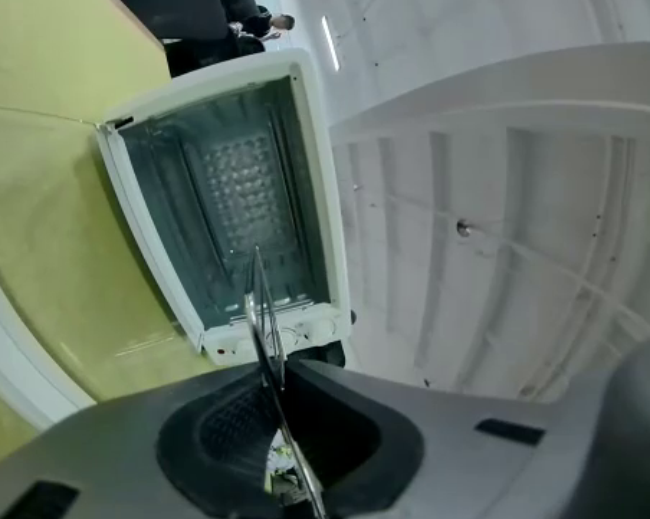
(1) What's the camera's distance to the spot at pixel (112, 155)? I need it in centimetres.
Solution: 15.3 centimetres
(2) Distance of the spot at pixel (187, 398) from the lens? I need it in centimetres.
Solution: 5.7 centimetres
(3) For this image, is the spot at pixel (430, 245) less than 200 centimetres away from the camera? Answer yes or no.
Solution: no
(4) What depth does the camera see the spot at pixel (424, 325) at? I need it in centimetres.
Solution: 458.7 centimetres
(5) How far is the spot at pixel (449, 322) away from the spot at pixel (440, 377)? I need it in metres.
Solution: 1.416 metres
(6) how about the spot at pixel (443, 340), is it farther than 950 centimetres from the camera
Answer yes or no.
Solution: no
